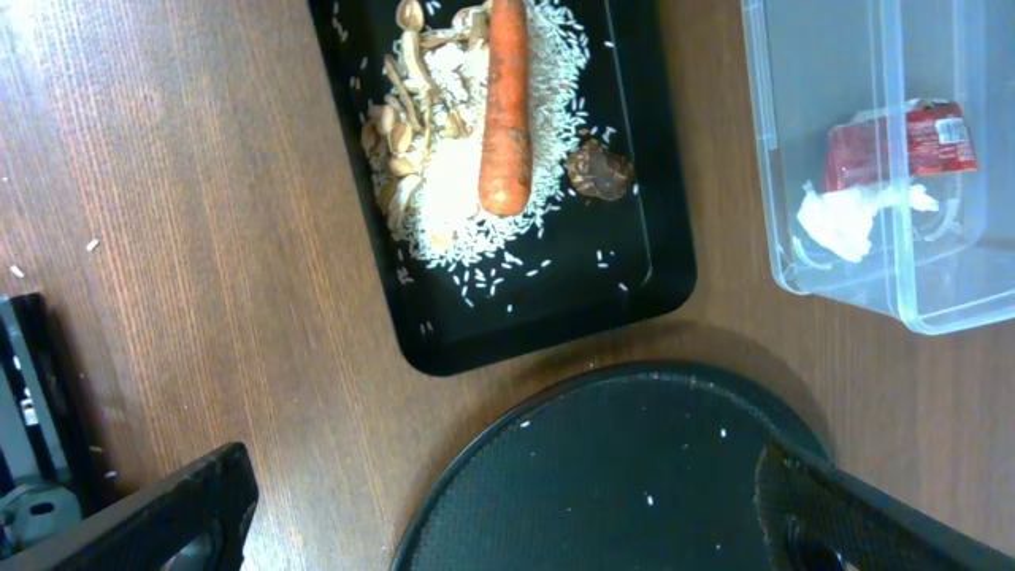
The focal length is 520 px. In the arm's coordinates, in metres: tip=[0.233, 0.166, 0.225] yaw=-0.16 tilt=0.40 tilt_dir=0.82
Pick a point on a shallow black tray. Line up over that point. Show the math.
Shallow black tray: at (573, 303)
Where the gripper would land: (422, 292)
Offset right in the image: about 0.099 m
Offset up in the image: about -0.009 m
Image right, in the arm's axes = (cos(yaw), sin(yaw)) = (cos(-0.16), sin(-0.16)) = (0.987, -0.159)
Image up, in the arm's axes = (-sin(yaw), cos(yaw)) = (0.159, 0.987)
Move = offset right * image right + offset up * image up = 0.099 * (0.987, -0.159) + (-0.009) * (0.159, 0.987) = (0.096, -0.025) m
Target = tip + move = (0.233, 0.166) + (0.096, -0.025) = (0.329, 0.141) m
Distance to move = sqrt(0.096^2 + (-0.025)^2) = 0.099 m
Already lined up (within 0.02 m)? 0.099 >= 0.02, so no
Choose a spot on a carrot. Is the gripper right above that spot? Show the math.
Carrot: at (505, 168)
Where the gripper would land: (422, 292)
Offset right in the image: about 0.042 m
Offset up in the image: about 0.073 m
Image right, in the arm's axes = (cos(yaw), sin(yaw)) = (cos(-0.16), sin(-0.16)) = (0.987, -0.159)
Image up, in the arm's axes = (-sin(yaw), cos(yaw)) = (0.159, 0.987)
Move = offset right * image right + offset up * image up = 0.042 * (0.987, -0.159) + 0.073 * (0.159, 0.987) = (0.053, 0.065) m
Target = tip + move = (0.233, 0.166) + (0.053, 0.065) = (0.286, 0.231) m
Distance to move = sqrt(0.053^2 + 0.065^2) = 0.084 m
Lined up (within 0.02 m)? 0.084 >= 0.02, so no
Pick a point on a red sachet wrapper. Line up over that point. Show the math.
Red sachet wrapper: at (939, 141)
Where the gripper would land: (422, 292)
Offset right in the image: about 0.355 m
Offset up in the image: about 0.103 m
Image right, in the arm's axes = (cos(yaw), sin(yaw)) = (cos(-0.16), sin(-0.16)) = (0.987, -0.159)
Image up, in the arm's axes = (-sin(yaw), cos(yaw)) = (0.159, 0.987)
Move = offset right * image right + offset up * image up = 0.355 * (0.987, -0.159) + 0.103 * (0.159, 0.987) = (0.367, 0.045) m
Target = tip + move = (0.233, 0.166) + (0.367, 0.045) = (0.600, 0.211) m
Distance to move = sqrt(0.367^2 + 0.045^2) = 0.370 m
Already lined up (within 0.02 m)? 0.370 >= 0.02, so no
